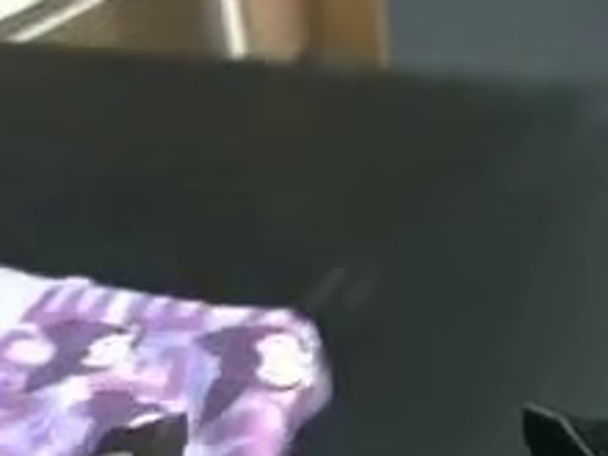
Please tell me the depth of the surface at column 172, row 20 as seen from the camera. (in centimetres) 247 centimetres
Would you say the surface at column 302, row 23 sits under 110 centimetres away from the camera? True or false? false
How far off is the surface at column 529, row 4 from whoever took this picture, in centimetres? 255 centimetres
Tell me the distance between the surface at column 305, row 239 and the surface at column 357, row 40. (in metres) 2.16 metres
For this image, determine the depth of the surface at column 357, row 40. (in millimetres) 2512 millimetres
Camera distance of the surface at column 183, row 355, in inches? 13 inches
